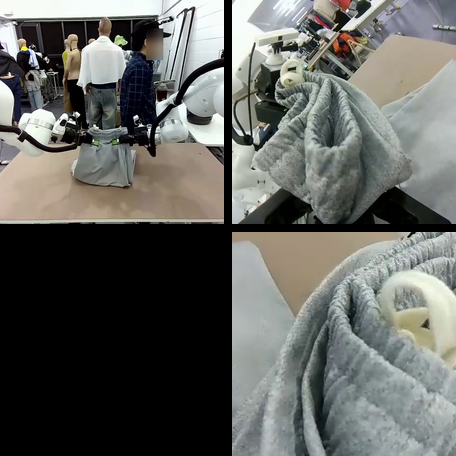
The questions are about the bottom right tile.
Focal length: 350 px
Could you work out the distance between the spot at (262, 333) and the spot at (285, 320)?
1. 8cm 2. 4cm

2

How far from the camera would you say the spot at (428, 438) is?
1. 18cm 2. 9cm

2

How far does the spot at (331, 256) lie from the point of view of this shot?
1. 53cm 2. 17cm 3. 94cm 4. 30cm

1

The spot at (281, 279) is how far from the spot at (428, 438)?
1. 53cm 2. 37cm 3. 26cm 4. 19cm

2

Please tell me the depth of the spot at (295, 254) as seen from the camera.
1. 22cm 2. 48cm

2

